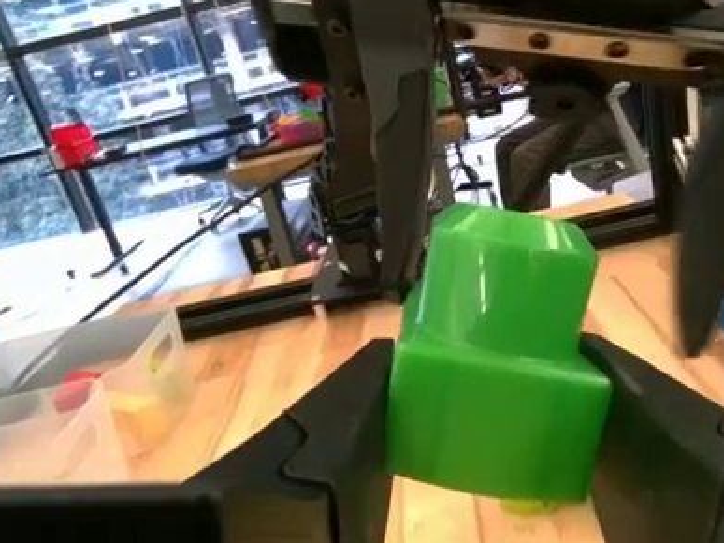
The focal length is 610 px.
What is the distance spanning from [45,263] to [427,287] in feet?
17.480

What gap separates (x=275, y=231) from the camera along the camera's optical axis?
211.6 centimetres

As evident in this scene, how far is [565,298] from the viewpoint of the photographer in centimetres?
8.5

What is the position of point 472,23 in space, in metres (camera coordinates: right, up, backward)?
(0.030, 0.066, -0.158)

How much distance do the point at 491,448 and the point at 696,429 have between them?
0.028 m

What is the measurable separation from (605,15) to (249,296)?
0.663 metres

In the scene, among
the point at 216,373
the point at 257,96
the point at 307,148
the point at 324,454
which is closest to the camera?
the point at 324,454

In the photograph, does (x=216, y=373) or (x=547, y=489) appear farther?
(x=216, y=373)

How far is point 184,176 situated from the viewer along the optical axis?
460.4 cm

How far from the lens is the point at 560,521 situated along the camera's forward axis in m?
0.334

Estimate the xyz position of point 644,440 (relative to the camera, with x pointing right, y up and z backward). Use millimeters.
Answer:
(35, -21, -71)

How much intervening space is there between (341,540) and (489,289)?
0.039 meters

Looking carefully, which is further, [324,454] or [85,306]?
[85,306]

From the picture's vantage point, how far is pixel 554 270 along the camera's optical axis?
0.277 feet

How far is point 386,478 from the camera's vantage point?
0.089m

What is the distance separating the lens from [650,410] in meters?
0.072

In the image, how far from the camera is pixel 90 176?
456.1cm

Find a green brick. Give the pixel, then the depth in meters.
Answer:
(500, 354), 0.086 meters
